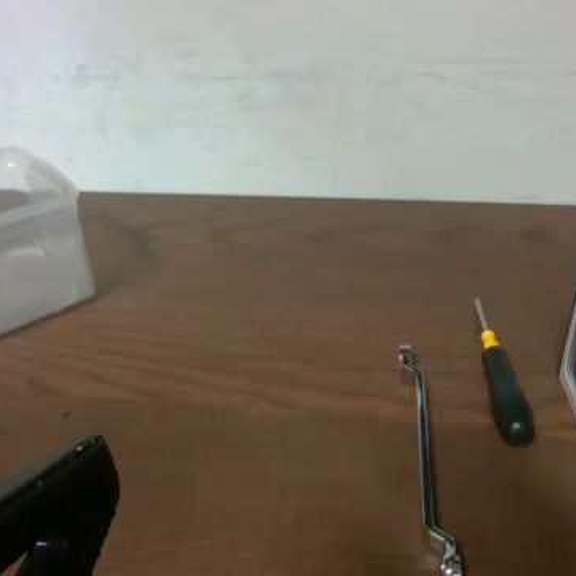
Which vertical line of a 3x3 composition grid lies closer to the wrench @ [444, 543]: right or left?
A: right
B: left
A
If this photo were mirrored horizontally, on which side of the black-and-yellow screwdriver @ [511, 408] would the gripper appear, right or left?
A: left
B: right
B
